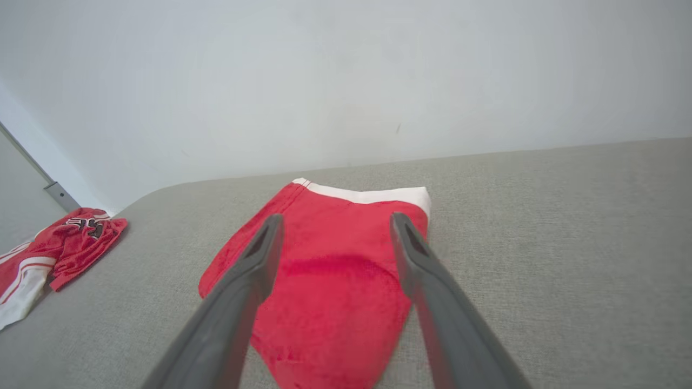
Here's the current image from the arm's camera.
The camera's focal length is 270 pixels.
What's the range from the camera to the spot at pixel (583,189), in cm? Format: JSON -> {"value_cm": 25.5}
Depth of the spot at pixel (477,174) from the viewer, in cm? Format: JSON -> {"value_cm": 32.3}
Distance of the spot at pixel (341,92) from the lens, in cm? Format: JSON -> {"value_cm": 51.9}
What's the z-distance of the spot at pixel (518,134) from the camera, in cm? Format: JSON -> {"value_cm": 47.9}
How far is the spot at pixel (510,69) from me, looking through this camera, in cm? Format: JSON -> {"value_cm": 42.5}
What's the camera depth reading for the spot at pixel (230,342), in cm? Format: JSON -> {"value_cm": 6.2}
